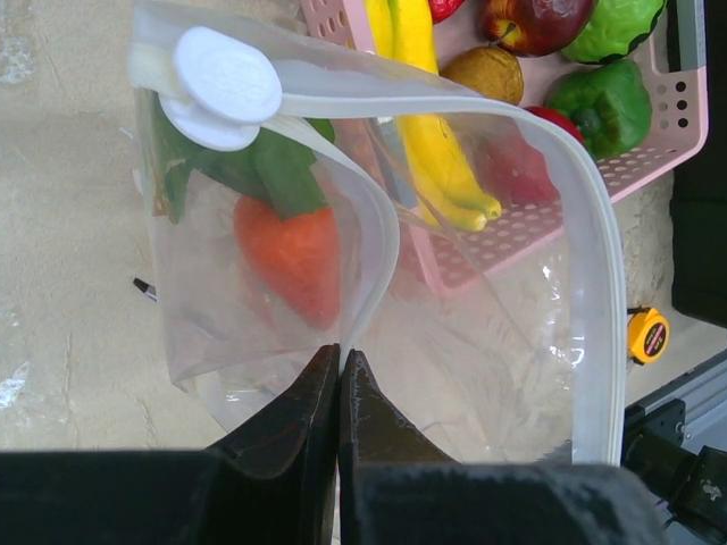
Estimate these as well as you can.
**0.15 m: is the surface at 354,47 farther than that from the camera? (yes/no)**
yes

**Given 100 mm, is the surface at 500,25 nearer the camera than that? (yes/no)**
no

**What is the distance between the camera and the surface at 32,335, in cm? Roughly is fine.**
Close to 28 cm.

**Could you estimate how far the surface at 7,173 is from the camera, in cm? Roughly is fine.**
Its depth is about 26 cm.

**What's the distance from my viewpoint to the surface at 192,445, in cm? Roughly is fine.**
Maybe 33 cm.

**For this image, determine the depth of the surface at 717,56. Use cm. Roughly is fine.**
The surface at 717,56 sits about 44 cm away.

